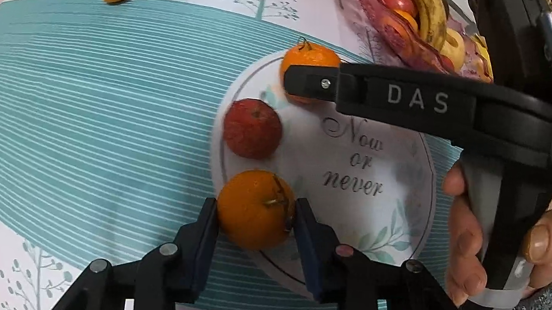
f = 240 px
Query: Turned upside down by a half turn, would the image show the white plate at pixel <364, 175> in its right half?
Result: no
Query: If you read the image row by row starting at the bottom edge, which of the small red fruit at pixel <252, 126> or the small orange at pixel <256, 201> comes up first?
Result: the small orange
